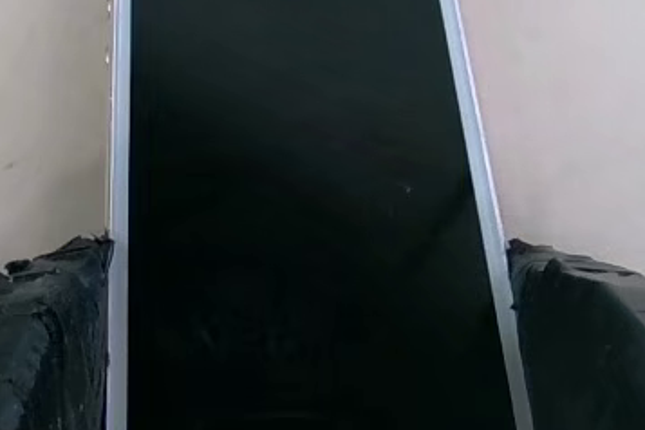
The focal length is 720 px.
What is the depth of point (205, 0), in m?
0.113
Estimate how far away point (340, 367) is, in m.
0.090
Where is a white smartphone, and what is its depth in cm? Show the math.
Pixel: (308, 235)
Opposite edges: (112, 238), (500, 221)
Size in pixels = √((500 - 112)² + (238 - 221)²) = 388 px
Actual size ≈ 5.3 cm
Depth = focal length · actual size / size in pixels = 720 · 5.3 / 388 = 9.8 cm
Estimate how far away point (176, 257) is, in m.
0.096
